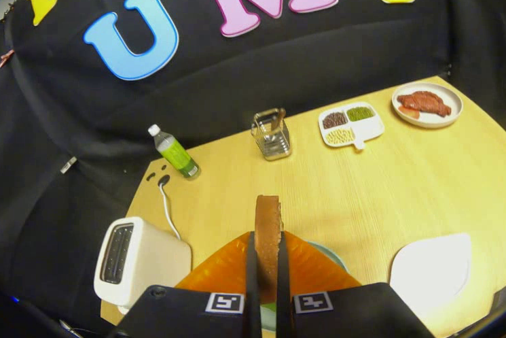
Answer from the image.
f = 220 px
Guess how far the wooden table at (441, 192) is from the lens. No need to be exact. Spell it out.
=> twelve inches
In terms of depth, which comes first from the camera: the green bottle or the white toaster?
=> the white toaster
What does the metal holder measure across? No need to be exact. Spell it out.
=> three inches
